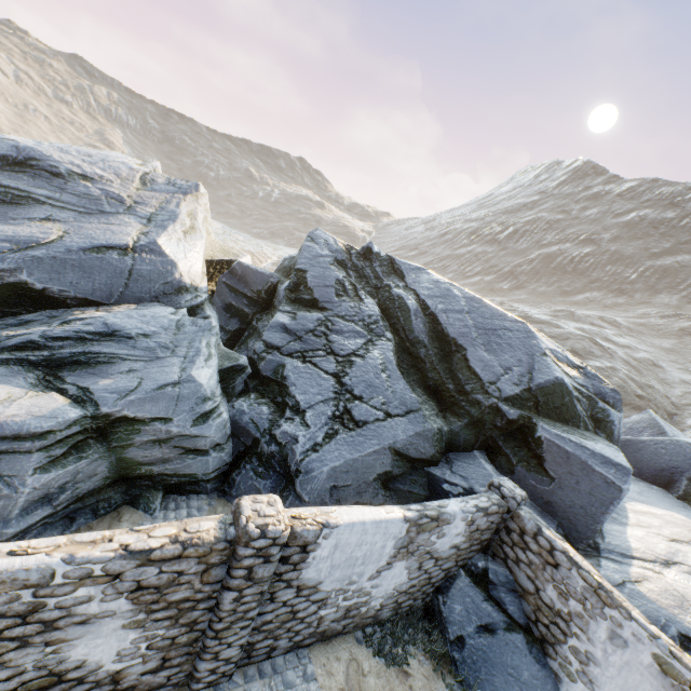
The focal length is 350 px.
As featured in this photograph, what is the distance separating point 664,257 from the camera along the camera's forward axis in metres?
62.5

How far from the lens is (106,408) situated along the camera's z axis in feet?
22.7

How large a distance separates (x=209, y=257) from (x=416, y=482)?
42.5ft

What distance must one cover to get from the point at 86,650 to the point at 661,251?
88124 millimetres

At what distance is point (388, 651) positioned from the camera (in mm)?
6914

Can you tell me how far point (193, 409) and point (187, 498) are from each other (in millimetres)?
2405

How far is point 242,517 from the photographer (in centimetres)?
471

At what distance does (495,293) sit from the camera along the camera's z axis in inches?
2653

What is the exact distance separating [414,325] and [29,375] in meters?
10.6

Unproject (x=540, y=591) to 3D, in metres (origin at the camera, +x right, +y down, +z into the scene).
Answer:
(4.02, 5.07, 7.13)

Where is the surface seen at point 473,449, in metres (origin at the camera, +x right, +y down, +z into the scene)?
(3.85, 3.13, 10.39)

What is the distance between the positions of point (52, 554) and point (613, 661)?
8873mm

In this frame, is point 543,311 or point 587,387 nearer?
point 587,387

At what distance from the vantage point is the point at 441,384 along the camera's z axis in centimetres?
1132

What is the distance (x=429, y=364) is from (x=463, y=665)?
7.50 m

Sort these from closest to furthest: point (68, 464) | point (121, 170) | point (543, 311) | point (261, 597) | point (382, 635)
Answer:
point (261, 597) < point (68, 464) < point (382, 635) < point (121, 170) < point (543, 311)

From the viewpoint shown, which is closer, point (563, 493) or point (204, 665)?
point (204, 665)

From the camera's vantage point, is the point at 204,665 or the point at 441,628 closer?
the point at 204,665

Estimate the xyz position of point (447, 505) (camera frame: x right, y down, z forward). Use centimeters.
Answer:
(208, 327, 705)

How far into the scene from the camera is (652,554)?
8.70m

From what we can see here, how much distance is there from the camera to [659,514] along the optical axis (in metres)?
10.4

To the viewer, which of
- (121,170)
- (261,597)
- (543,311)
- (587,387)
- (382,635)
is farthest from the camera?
(543,311)

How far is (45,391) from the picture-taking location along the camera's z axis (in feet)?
23.9
